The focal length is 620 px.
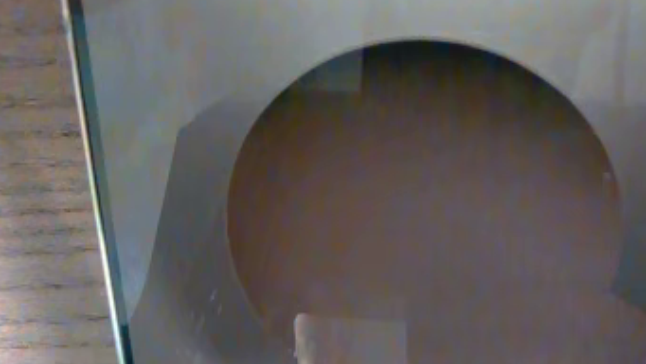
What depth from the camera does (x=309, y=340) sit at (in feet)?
0.271

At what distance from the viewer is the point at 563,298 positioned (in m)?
0.075

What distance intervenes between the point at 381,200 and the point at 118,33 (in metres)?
0.035

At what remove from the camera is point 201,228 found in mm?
80

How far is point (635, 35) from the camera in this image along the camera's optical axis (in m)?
0.064

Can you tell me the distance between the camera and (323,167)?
7.5cm

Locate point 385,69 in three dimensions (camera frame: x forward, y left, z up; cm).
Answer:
(7.0, -0.7, 1.3)

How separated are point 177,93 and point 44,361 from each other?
0.050 metres

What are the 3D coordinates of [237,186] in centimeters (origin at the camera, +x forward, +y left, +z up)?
(7.7, 1.0, -0.1)

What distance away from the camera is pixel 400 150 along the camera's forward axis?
73mm

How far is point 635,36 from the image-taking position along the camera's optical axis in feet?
0.210

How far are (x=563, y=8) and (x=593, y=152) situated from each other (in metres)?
0.017

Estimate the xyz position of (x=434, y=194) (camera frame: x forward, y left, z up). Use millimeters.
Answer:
(74, -14, -2)

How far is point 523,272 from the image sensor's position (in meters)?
0.075

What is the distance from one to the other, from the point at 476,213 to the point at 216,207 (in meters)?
0.032

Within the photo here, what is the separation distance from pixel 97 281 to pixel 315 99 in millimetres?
42

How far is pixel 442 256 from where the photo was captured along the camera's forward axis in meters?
0.076

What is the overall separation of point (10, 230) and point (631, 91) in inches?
3.22
